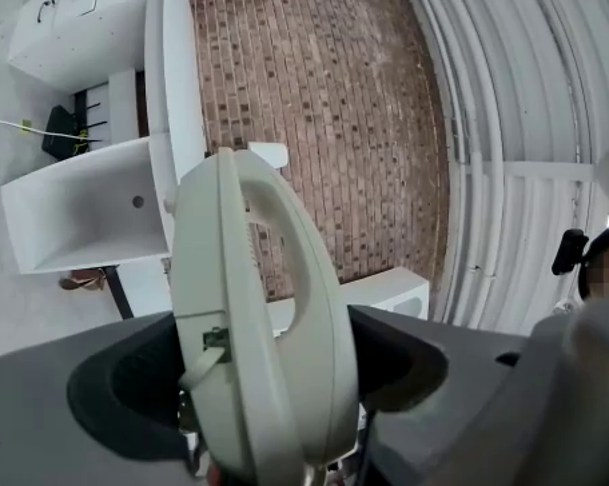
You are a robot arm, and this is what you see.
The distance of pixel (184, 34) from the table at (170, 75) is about 405mm.
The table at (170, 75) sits 305mm from the camera.
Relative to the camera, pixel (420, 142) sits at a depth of 1288mm.
